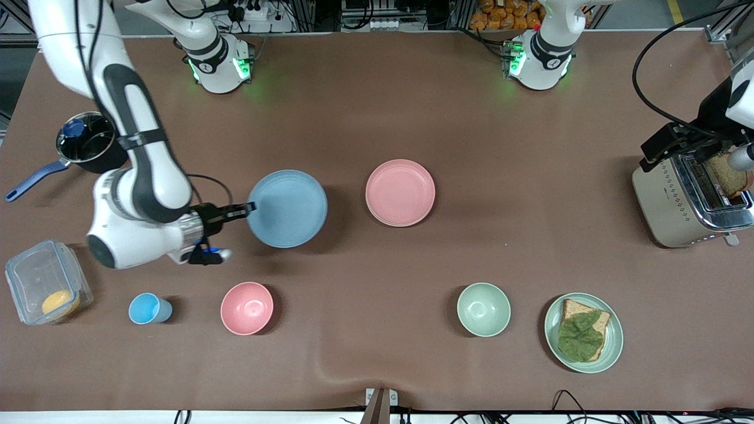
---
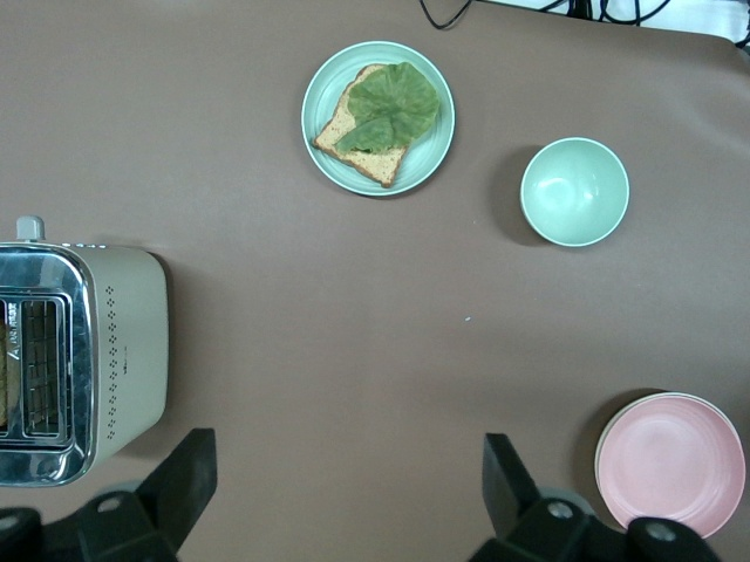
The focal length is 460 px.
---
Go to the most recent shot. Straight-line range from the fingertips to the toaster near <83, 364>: 16 inches.
